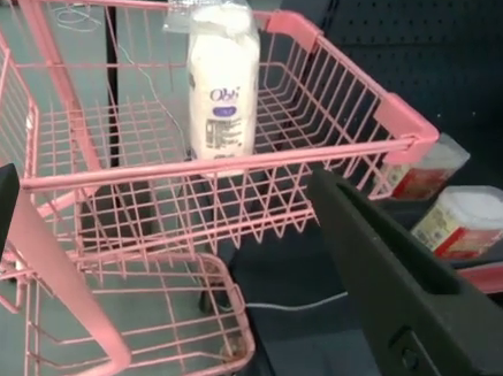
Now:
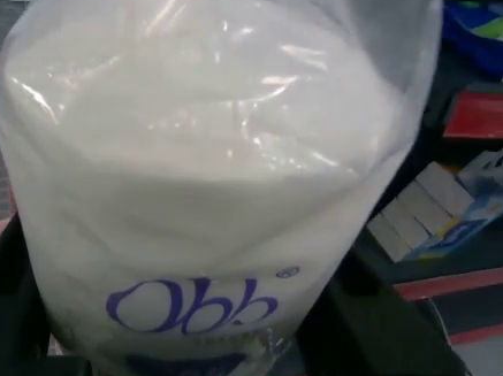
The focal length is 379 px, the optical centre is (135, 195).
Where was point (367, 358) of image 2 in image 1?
on the gripper
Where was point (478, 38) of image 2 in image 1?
out of view
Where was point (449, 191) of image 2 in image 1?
out of view
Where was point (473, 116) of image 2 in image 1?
out of view
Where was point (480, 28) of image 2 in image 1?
out of view
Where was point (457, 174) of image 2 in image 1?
out of view
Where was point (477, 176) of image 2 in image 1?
out of view
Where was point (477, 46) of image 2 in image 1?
out of view
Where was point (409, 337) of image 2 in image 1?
on the gripper
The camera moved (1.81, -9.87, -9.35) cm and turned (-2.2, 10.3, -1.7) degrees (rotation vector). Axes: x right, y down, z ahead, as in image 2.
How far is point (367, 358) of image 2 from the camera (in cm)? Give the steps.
In image 1: it moves with the camera, so can't triangulate
Estimated depth ≈ 7.4 cm
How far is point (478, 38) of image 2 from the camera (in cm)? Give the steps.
In image 1: out of view, so can't triangulate
Estimated depth ≈ 38.2 cm
